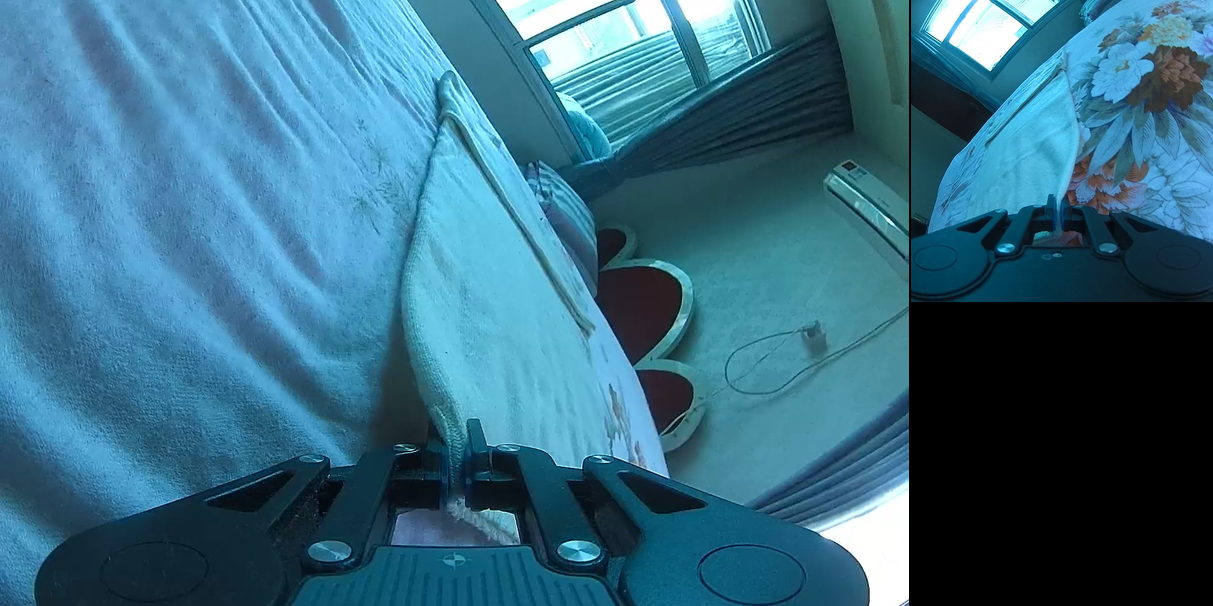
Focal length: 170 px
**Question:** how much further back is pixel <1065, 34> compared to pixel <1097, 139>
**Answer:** That's about 1.61 m.

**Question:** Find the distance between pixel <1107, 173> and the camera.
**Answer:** It's 0.17 m away.

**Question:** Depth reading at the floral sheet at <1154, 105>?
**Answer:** 0.16 m from the camera.

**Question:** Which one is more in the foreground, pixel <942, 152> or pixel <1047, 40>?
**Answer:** That's pixel <1047, 40>.

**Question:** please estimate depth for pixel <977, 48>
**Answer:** About 1.89 m.

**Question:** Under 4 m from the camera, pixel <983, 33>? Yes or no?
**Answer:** yes

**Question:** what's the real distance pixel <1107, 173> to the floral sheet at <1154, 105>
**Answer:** Close to 0.09 m.

